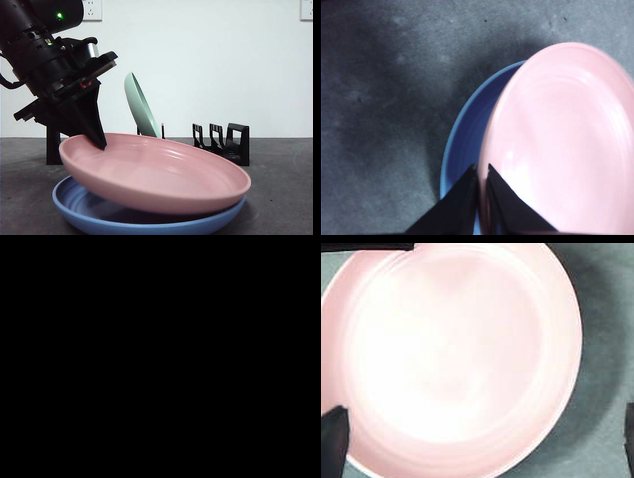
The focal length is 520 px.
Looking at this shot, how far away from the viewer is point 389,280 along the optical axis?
427mm

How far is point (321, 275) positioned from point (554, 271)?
9.88 inches

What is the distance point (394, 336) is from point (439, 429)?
0.089 meters

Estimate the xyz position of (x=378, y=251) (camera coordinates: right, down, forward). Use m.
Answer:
(-0.080, -0.088, 0.412)

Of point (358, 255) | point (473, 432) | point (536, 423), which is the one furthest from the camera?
point (358, 255)

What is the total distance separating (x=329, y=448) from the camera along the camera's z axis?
112 mm

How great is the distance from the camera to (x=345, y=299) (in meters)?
0.415

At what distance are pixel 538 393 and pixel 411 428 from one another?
0.328 ft

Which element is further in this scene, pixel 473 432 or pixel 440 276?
pixel 440 276

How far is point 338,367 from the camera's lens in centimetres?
41.3

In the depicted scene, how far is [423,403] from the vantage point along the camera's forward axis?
40.0 cm

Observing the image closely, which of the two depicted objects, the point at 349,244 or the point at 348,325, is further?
the point at 348,325

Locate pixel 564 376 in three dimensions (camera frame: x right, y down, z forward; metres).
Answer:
(0.058, 0.011, 0.345)

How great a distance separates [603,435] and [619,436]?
0.010 m

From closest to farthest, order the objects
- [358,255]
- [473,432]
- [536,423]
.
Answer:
1. [536,423]
2. [473,432]
3. [358,255]

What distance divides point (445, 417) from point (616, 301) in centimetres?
15.2

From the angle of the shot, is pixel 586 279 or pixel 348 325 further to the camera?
pixel 348 325

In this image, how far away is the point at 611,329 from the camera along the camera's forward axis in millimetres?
373

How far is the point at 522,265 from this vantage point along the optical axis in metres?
0.391

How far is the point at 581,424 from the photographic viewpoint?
359 mm

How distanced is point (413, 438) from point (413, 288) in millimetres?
124

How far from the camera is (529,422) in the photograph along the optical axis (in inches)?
14.17

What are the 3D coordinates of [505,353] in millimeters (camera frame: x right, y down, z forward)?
(21, -5, 387)
